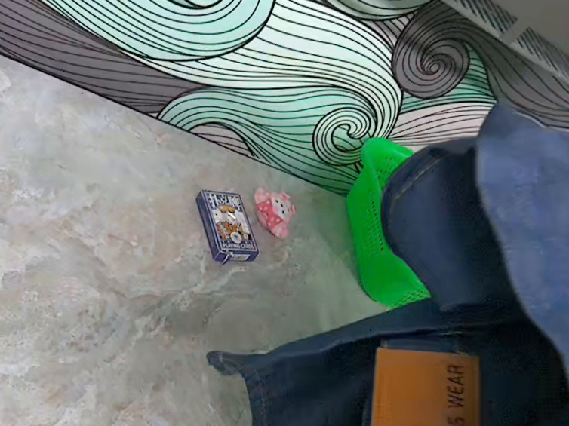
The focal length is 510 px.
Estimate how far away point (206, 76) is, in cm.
70.3
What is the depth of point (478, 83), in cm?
73.3
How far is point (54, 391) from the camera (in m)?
0.45
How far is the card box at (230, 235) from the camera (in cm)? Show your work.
Actual size ≈ 9.6 cm
Edge pixels: (217, 190), (238, 262)
Size in pixels = √((238 - 217)² + (262 - 190)²) = 75 px
Depth = focal length × actual size / size in pixels = 510 × 9.6 / 75 = 65.3 cm
